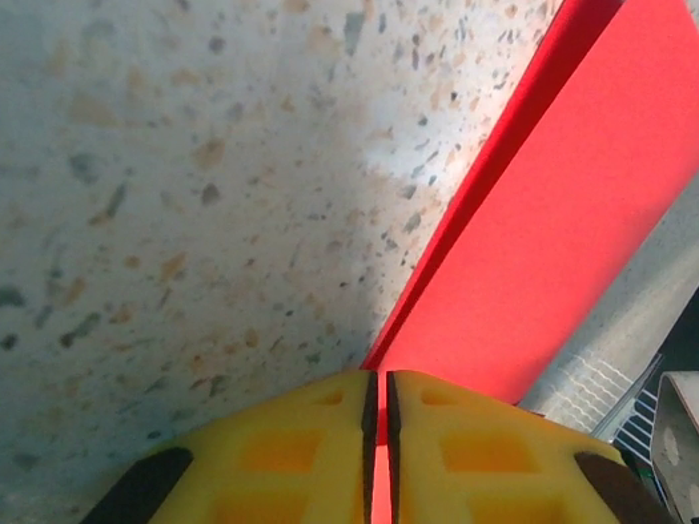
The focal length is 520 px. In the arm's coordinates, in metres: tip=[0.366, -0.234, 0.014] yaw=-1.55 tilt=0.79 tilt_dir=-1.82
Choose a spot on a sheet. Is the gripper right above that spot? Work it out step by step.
Sheet: pixel (574, 193)
Going straight down, the gripper lands at: (363, 378)
Offset right in the picture: about 0.062 m
Offset up in the picture: about 0.013 m
Picture right, in the arm's axes = (cos(yaw), sin(yaw)) = (cos(-1.55), sin(-1.55)) = (0.021, -1.000)
Picture up, in the arm's axes = (-sin(yaw), cos(yaw)) = (1.000, 0.021)
Move = offset right * picture right + offset up * picture up = 0.062 * (0.021, -1.000) + 0.013 * (1.000, 0.021) = (0.014, -0.062) m
Goal = tip + move = (0.366, -0.234) + (0.014, -0.062) = (0.380, -0.296) m
Distance to move = sqrt(0.014^2 + (-0.062)^2) = 0.064 m
Lined up (within 0.02 m)? 0.064 >= 0.02, so no
